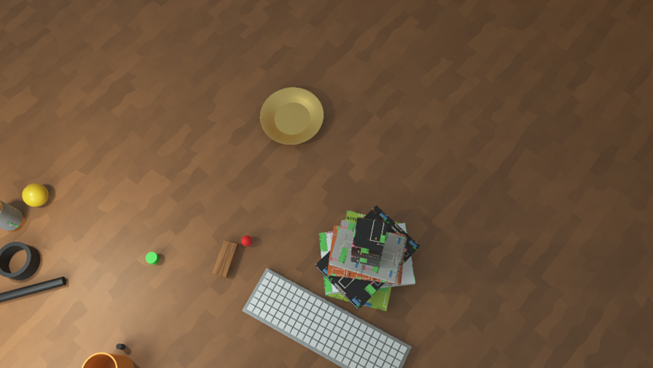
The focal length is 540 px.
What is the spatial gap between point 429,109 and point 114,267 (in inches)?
40.06

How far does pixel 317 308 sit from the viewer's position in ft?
4.628

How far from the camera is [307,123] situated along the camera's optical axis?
1610mm

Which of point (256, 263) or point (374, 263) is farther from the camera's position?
point (256, 263)

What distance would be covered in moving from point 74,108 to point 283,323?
3.057 feet

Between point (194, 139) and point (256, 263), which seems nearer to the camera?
point (256, 263)

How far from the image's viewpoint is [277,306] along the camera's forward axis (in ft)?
4.646

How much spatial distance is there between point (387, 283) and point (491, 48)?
0.822 meters

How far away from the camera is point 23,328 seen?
143.4 centimetres

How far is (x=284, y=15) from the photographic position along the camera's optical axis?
1751 mm

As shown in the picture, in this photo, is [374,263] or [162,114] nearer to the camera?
[374,263]

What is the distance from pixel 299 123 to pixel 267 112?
0.340ft

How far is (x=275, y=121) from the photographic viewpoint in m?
1.616

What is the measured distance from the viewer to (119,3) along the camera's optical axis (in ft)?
5.871

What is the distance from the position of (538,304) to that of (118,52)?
1466 mm

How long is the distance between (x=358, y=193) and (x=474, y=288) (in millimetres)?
404

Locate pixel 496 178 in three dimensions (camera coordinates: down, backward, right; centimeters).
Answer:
(-1.6, -153.5, 48.8)

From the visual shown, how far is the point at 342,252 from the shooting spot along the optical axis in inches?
54.14

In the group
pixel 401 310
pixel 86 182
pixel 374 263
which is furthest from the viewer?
pixel 86 182

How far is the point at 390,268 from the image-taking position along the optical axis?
135.7 centimetres

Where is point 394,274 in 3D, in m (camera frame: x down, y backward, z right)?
(0.229, -1.351, 0.172)

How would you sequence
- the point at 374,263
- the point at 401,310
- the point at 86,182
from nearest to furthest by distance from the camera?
the point at 374,263, the point at 401,310, the point at 86,182

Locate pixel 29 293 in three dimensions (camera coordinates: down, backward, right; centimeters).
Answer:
(29.7, -144.8, -80.3)
